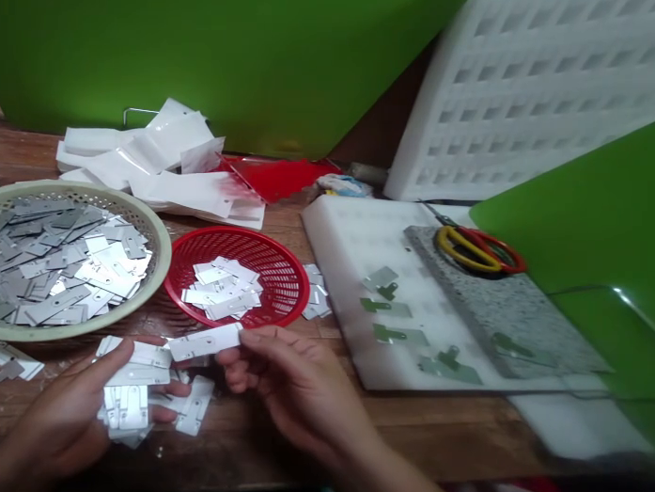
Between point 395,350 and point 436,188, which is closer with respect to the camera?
point 395,350

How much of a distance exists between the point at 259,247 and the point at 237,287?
0.075 meters

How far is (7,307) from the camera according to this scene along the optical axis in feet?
0.586

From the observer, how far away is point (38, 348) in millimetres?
218

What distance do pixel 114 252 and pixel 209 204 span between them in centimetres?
17.4

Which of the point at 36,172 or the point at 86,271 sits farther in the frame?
the point at 36,172

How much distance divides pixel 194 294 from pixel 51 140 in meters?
0.439

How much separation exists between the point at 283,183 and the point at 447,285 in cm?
31.4

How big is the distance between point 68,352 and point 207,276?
0.198m

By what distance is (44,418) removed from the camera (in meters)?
0.140

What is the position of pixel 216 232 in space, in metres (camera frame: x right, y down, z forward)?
(-0.125, -0.022, 0.356)

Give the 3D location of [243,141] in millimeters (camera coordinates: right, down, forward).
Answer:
(-140, -260, 550)

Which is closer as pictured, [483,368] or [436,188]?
[483,368]

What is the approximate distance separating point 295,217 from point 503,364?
0.331 m

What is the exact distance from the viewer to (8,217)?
0.700ft

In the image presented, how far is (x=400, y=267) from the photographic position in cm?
47.7

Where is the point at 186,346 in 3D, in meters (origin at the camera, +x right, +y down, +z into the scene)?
(-0.104, 0.111, 0.222)

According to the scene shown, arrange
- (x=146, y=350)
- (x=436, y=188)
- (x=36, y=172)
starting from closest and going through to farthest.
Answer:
(x=146, y=350)
(x=36, y=172)
(x=436, y=188)

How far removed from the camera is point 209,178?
42.6 cm

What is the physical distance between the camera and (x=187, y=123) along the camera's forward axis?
43.5 centimetres

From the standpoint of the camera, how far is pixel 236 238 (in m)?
0.378

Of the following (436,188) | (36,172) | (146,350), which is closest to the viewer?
(146,350)

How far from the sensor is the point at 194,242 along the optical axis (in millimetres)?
345
